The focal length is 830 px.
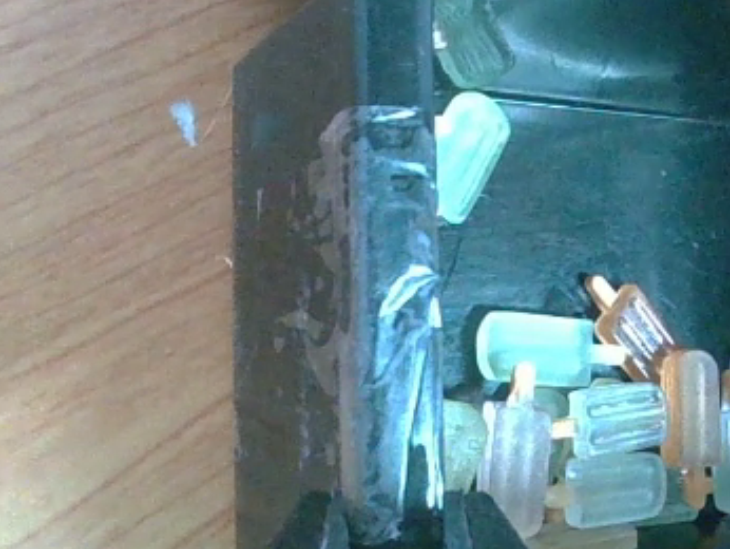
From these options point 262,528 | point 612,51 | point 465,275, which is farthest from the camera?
point 465,275

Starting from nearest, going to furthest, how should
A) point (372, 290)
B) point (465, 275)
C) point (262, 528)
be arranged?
point (372, 290) → point (262, 528) → point (465, 275)

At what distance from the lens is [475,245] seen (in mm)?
174

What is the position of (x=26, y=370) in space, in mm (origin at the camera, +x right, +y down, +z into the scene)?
(-57, 16, 142)

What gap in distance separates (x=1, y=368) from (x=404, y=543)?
0.086 m

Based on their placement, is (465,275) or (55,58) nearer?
(55,58)

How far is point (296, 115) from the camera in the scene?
106 millimetres

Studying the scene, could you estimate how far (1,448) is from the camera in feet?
0.461

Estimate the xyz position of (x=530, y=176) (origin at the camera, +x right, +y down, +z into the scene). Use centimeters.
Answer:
(3.7, -2.2, 18.2)

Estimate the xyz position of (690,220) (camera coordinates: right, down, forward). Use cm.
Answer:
(8.2, -1.4, 20.3)

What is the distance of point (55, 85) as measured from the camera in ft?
0.475

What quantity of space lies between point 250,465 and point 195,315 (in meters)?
0.034

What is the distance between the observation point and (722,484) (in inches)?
7.80

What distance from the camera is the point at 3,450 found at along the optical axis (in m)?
0.140

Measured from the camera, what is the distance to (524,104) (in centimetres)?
18.1

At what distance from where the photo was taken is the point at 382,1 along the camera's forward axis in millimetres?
87

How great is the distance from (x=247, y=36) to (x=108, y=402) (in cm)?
7.3

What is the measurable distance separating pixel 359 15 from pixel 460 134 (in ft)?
0.279

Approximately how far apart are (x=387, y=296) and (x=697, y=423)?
0.134m

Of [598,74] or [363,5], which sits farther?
[598,74]

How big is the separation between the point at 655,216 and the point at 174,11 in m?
0.120

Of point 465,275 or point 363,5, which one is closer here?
point 363,5

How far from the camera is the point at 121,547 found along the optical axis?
0.148 m
